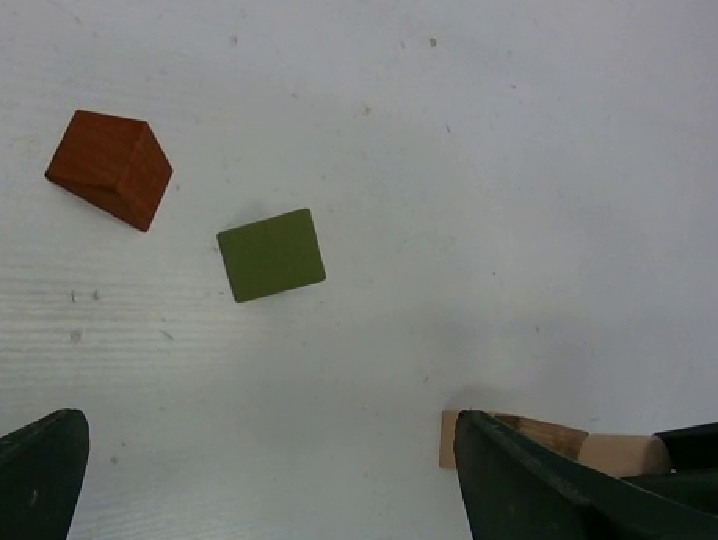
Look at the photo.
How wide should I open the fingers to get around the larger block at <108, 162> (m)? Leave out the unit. 0.038
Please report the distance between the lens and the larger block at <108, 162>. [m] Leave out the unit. 0.205
